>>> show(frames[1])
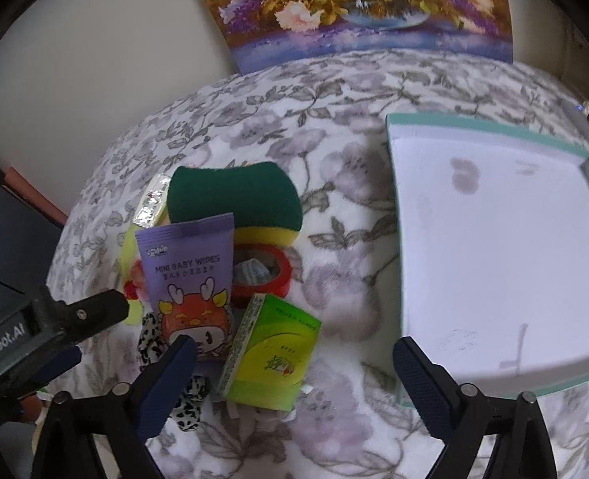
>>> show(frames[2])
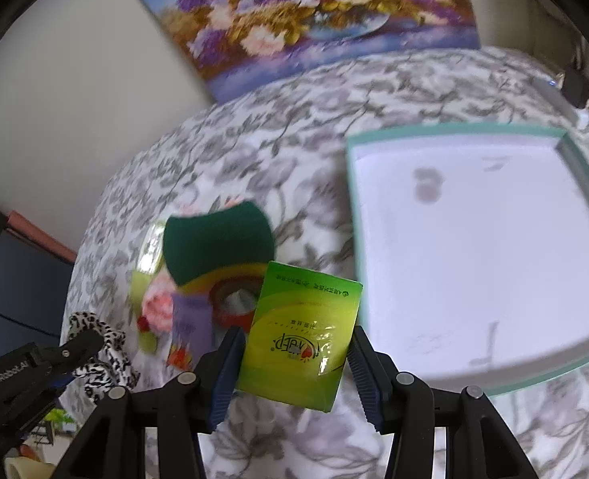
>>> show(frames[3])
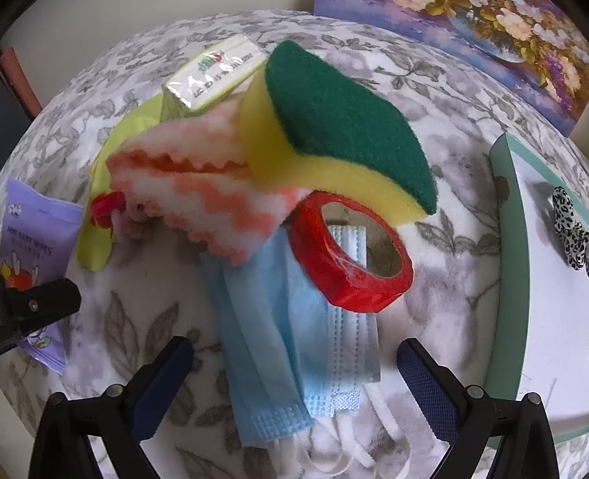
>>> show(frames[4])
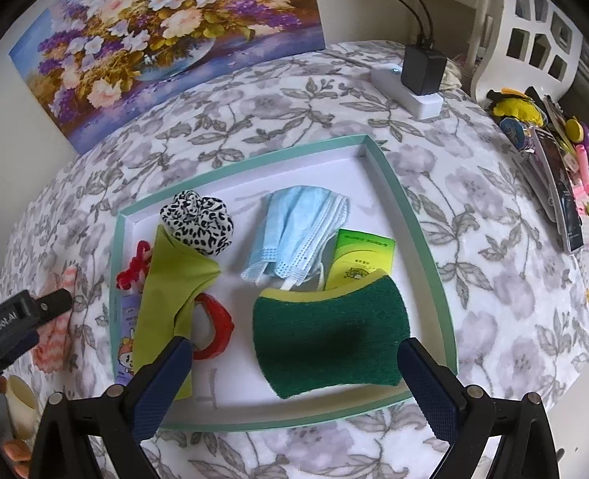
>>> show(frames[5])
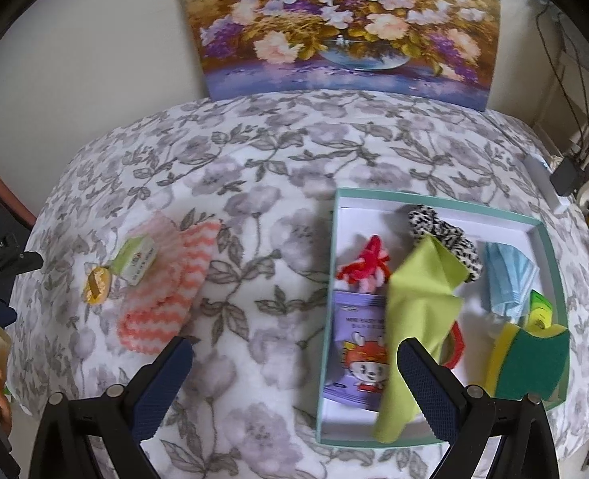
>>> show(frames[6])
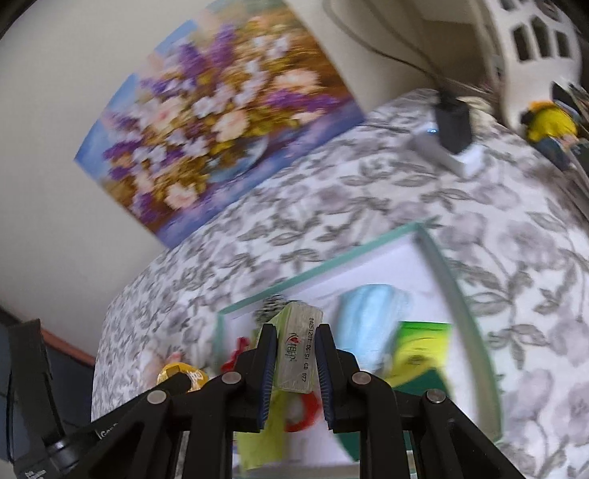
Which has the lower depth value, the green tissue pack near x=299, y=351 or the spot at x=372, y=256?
The green tissue pack near x=299, y=351.
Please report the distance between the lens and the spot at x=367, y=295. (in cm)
Approximately 22.7 cm.
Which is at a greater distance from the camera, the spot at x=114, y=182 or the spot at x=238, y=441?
The spot at x=114, y=182.
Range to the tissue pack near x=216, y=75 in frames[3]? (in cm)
Approximately 8.5 cm.
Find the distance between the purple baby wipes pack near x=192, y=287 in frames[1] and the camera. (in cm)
Approximately 13.2 cm.
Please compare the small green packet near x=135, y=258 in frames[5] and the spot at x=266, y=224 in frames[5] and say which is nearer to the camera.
The small green packet near x=135, y=258 in frames[5].
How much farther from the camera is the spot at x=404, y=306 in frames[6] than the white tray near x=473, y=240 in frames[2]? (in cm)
5.2 cm.
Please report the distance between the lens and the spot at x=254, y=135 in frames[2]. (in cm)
Approximately 32.5 cm.
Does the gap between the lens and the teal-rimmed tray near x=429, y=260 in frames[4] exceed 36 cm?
No.
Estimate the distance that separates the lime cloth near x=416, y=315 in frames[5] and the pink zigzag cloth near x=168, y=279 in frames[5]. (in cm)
Approximately 21.7 cm.
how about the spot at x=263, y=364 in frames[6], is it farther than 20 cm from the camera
No.
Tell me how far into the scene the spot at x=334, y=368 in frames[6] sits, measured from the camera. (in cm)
Approximately 8.0 cm.
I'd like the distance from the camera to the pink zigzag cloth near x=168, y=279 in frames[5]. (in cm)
Approximately 20.8 cm.
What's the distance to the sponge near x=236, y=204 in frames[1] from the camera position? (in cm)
Approximately 16.9 cm.
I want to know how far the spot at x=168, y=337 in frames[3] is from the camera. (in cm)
Approximately 10.4 cm.
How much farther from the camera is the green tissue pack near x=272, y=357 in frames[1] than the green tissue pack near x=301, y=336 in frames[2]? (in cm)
2.5 cm.
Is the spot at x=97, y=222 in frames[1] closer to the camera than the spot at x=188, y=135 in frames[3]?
No.
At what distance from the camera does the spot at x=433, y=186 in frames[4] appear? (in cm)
Approximately 22.7 cm.
